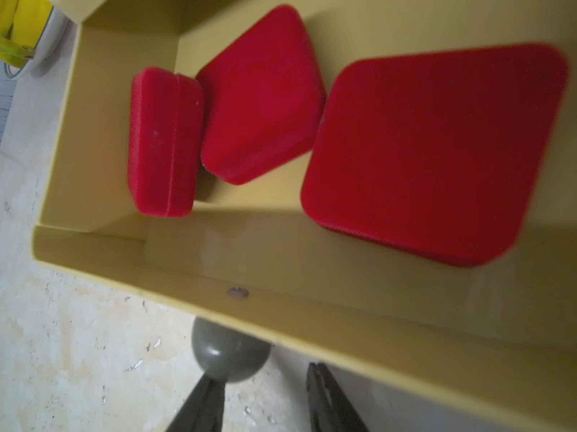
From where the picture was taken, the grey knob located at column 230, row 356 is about 69 mm away.
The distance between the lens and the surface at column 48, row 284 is 212 mm.
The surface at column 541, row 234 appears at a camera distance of 75 mm.
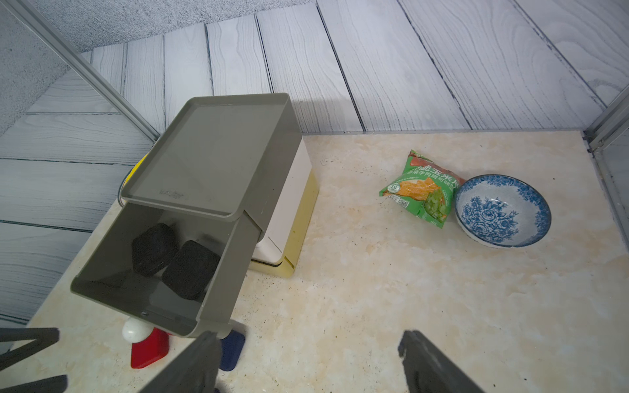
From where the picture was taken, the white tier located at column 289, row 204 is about 359 mm away.
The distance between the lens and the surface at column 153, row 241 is 304 mm.
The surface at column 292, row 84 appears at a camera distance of 517 mm.
